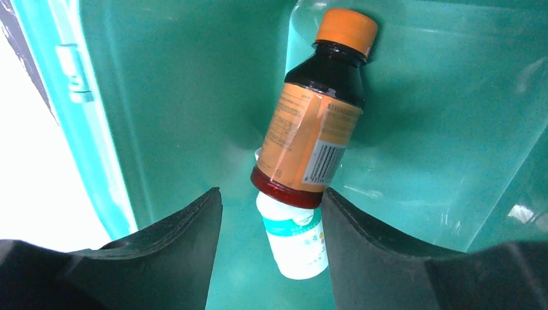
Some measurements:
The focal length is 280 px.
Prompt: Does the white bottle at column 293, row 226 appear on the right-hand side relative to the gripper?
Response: yes

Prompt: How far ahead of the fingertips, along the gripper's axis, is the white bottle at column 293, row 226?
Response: 0.5 cm

